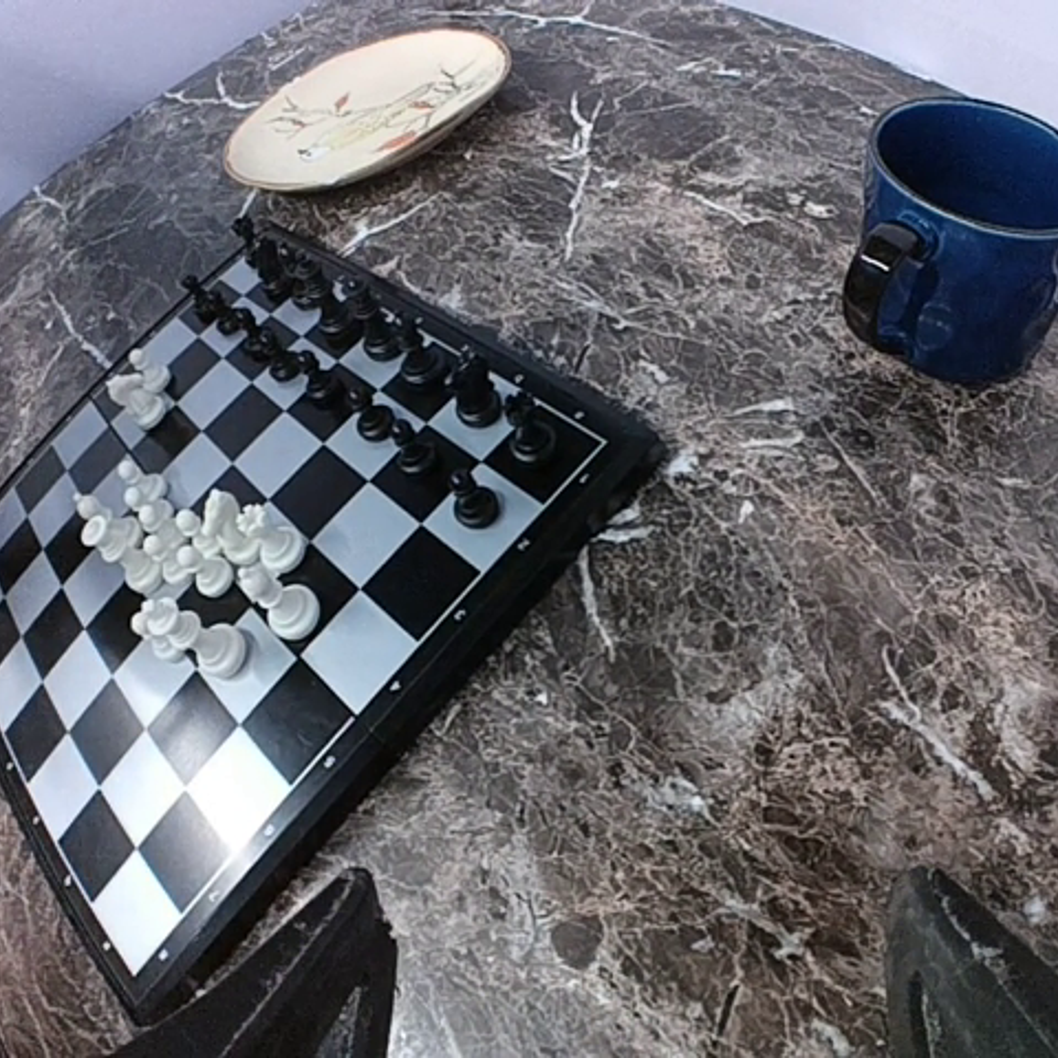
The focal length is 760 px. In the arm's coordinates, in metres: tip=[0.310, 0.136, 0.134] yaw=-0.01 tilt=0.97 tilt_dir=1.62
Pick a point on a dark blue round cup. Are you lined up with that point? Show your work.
Dark blue round cup: at (981, 199)
Where the gripper would land if lowered vertically: (680, 919)
Offset right in the picture ≈ 0.140 m
Offset up in the picture ≈ 0.257 m
Picture right, in the arm's axes = (cos(yaw), sin(yaw)) = (cos(-0.01), sin(-0.01)) = (1.000, -0.010)
Picture up, in the arm's axes = (-sin(yaw), cos(yaw)) = (0.010, 1.000)
Move = offset right × picture right + offset up × picture up = 0.140 × (1.000, -0.010) + 0.257 × (0.010, 1.000) = (0.143, 0.256) m
Target = tip + move = (0.310, 0.136) + (0.143, 0.256) = (0.453, 0.392) m
Length of the move = √(0.143² + 0.256²) = 0.293 m
Lined up (within 0.02 m)? 0.293 ≥ 0.02, so no
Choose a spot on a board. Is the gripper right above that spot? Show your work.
Board: at (168, 787)
Where the gripper would land if lowered vertically: (680, 919)
Offset right in the picture ≈ -0.176 m
Offset up in the picture ≈ 0.030 m
Picture right, in the arm's axes = (cos(yaw), sin(yaw)) = (cos(-0.01), sin(-0.01)) = (1.000, -0.010)
Picture up, in the arm's axes = (-sin(yaw), cos(yaw)) = (0.010, 1.000)
Move = offset right × picture right + offset up × picture up = -0.176 × (1.000, -0.010) + 0.030 × (0.010, 1.000) = (-0.176, 0.032) m
Target = tip + move = (0.310, 0.136) + (-0.176, 0.032) = (0.134, 0.168) m
Length of the move = √((-0.176)² + 0.032²) = 0.179 m
Lined up (within 0.02 m)? 0.179 ≥ 0.02, so no
